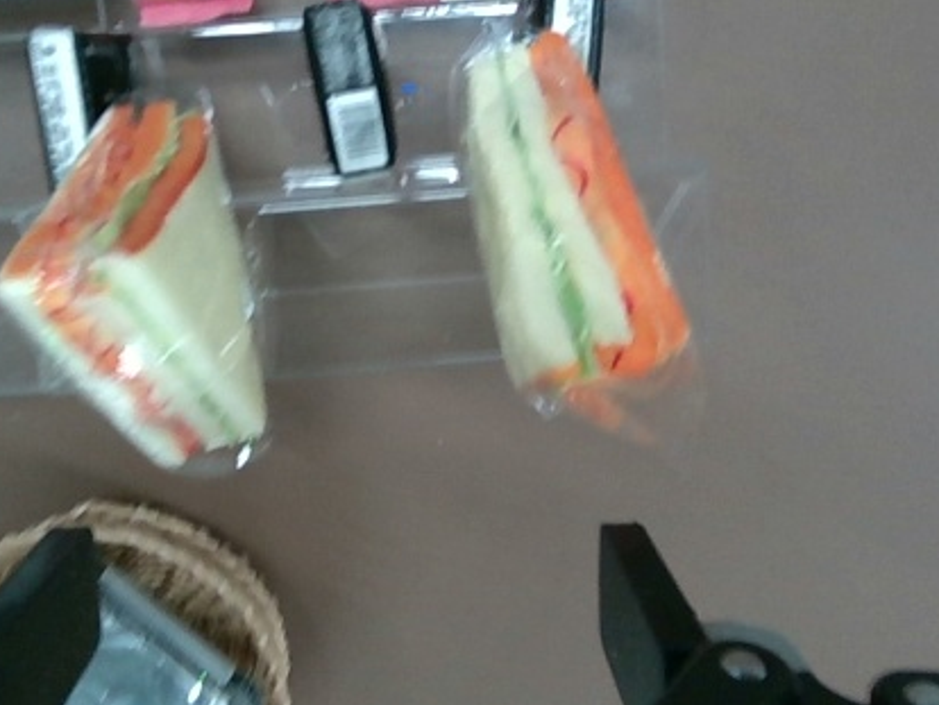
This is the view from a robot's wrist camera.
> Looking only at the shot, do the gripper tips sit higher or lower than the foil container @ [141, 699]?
higher
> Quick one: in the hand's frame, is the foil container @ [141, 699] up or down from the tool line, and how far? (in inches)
down 9.5 inches
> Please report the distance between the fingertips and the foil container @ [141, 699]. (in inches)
15.8 inches
